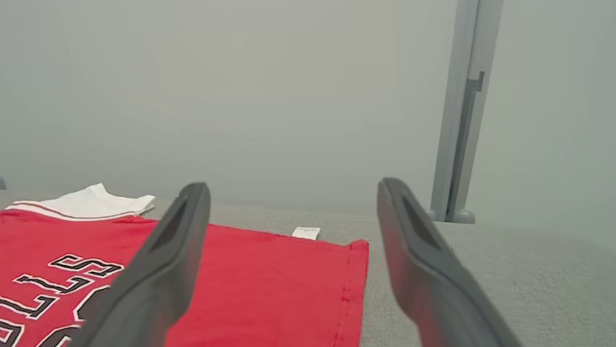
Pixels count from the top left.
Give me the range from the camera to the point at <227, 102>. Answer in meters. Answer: 0.798 m.
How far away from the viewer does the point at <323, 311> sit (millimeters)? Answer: 343 mm.
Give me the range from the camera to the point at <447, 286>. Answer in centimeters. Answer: 7.7 cm.
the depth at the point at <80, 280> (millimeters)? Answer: 361 mm.
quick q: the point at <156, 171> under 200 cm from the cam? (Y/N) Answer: Y.
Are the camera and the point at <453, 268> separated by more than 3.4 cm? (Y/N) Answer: Y.
